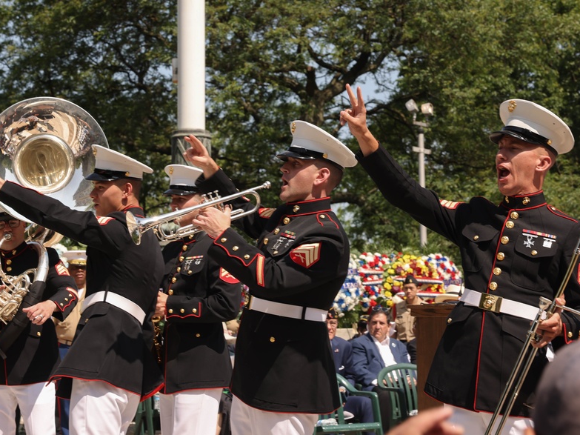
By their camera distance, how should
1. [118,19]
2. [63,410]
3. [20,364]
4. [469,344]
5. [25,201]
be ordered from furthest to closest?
[118,19] > [63,410] > [20,364] > [25,201] > [469,344]

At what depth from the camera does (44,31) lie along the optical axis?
2223 centimetres

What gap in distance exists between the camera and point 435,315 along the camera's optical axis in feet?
19.1

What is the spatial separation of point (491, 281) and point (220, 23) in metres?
17.5

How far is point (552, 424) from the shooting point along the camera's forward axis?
1.32m

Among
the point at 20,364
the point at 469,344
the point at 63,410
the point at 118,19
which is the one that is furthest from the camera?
the point at 118,19

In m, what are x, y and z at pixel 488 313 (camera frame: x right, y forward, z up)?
(0.87, 4.13, -0.42)

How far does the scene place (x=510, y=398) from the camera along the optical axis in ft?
12.9

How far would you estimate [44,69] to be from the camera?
73.7 feet

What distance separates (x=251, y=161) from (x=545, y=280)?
18.5 metres

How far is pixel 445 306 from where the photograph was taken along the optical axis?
5668mm

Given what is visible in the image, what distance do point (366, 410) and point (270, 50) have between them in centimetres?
1389

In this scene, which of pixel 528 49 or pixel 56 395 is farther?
pixel 528 49

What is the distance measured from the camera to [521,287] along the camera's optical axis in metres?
4.12

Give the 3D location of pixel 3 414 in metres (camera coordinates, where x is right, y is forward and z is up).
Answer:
(-1.98, 6.55, -1.36)

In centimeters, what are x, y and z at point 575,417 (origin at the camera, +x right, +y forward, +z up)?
(39, 130, -28)

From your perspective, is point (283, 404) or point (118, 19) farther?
point (118, 19)

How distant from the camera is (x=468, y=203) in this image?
451 centimetres

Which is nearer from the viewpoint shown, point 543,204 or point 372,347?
point 543,204

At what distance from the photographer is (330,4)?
2230 cm

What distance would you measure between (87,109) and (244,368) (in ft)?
61.0

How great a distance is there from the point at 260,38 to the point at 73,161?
1574cm

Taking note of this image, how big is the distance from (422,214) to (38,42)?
1985cm
